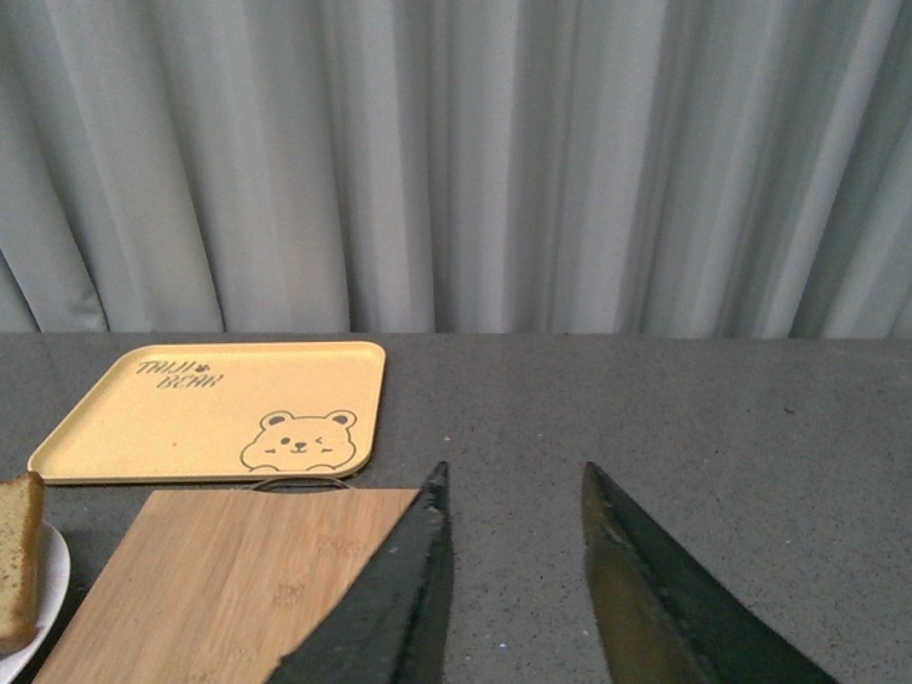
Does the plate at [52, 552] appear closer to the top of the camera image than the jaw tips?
nope
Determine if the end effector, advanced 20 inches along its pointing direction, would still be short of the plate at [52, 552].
nope
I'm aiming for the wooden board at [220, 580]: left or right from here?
left
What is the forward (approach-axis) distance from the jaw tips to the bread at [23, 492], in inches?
8.7 inches
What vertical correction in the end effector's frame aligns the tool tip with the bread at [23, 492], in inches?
down: 8.7 inches
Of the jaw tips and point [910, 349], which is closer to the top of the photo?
point [910, 349]
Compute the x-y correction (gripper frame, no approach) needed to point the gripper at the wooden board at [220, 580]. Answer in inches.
left: 6.9 inches / down: 10.7 inches
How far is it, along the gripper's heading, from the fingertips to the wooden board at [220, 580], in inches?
7.3 inches
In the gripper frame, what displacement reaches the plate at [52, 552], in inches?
left: 11.8 inches / down: 10.2 inches / forward: 7.9 inches
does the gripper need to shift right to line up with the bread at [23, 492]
nope
